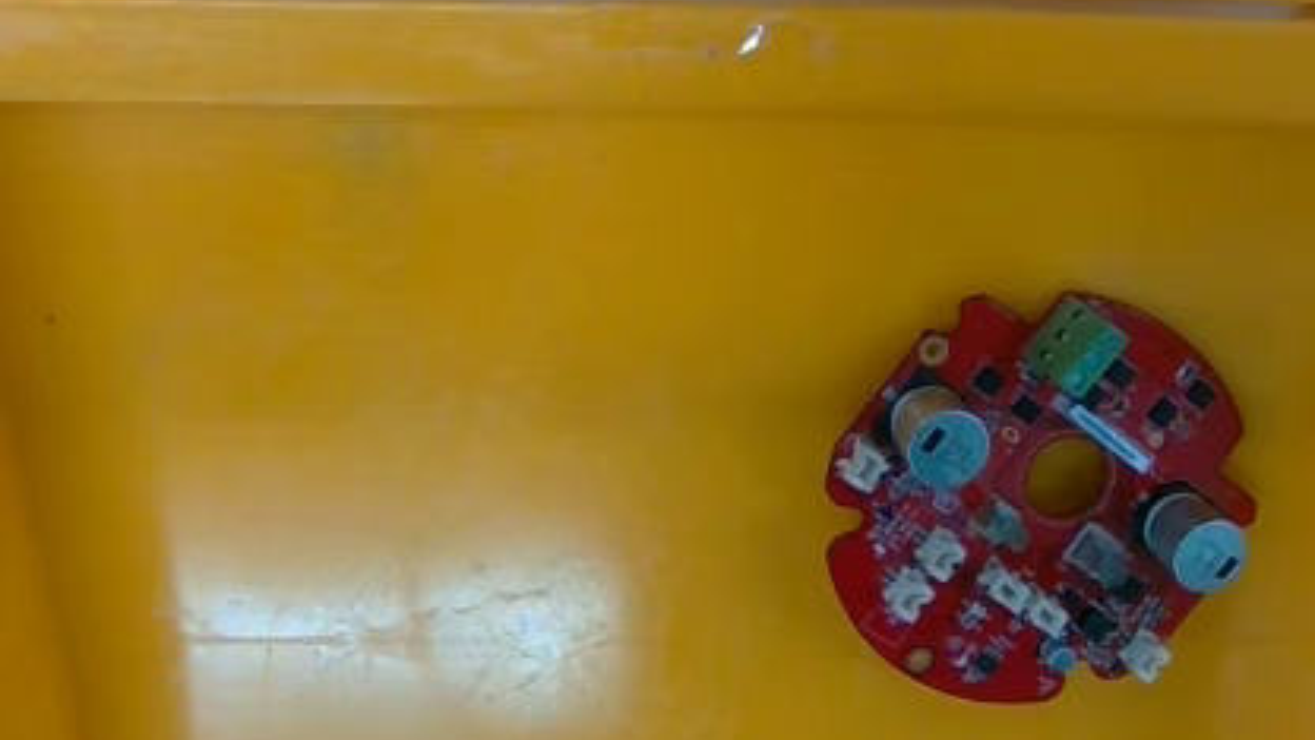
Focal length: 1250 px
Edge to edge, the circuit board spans 91 millimeters.
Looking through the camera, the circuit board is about 252 millimeters away.
